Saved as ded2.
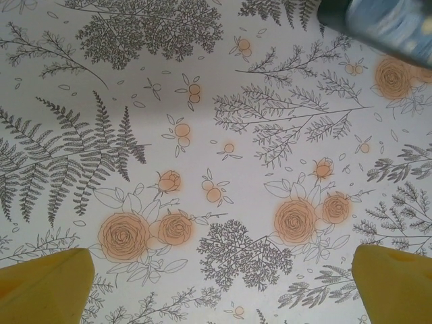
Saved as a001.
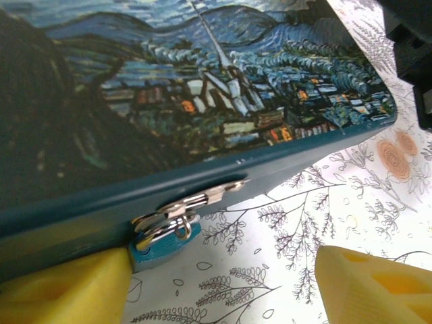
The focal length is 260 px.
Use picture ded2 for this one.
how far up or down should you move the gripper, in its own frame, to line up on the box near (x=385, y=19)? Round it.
up by 3 in

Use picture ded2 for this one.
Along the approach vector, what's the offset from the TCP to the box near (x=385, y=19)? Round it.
5 in

